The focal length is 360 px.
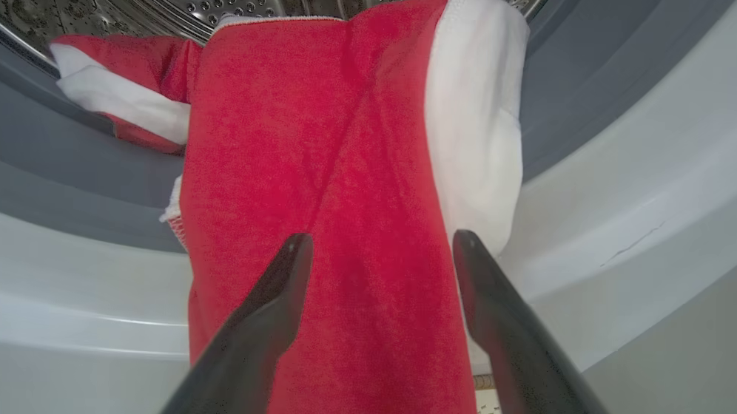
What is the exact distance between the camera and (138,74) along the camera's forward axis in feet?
0.571

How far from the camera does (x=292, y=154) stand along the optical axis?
147 mm

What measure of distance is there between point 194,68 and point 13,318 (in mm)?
164

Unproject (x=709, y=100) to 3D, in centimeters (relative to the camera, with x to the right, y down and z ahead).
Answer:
(13.9, -4.3, 13.5)

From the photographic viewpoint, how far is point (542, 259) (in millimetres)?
208

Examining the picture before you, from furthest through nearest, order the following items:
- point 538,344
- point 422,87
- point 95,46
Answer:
1. point 95,46
2. point 422,87
3. point 538,344

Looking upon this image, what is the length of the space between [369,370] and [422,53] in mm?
119

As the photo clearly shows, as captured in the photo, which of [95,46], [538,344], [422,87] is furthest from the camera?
[95,46]

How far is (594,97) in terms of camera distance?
0.128 metres

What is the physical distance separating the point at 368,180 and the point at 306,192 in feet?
0.087

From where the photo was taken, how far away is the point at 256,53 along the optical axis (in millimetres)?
166

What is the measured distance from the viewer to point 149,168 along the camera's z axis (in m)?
0.179

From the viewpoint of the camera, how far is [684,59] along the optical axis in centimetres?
12.2

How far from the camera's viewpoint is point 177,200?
15.9cm

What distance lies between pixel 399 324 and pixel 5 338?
0.705 ft

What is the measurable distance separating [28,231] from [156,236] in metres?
0.052

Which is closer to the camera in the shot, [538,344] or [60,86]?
[538,344]

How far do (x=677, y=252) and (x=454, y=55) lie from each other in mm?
176

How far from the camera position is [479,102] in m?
0.130

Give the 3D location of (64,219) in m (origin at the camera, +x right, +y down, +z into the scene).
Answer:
(-0.130, 0.006, 0.154)

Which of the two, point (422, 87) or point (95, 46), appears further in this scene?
point (95, 46)

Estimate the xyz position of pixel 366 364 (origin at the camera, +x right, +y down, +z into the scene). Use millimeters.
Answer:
(-1, 57, 135)

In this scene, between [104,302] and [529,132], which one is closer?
[529,132]
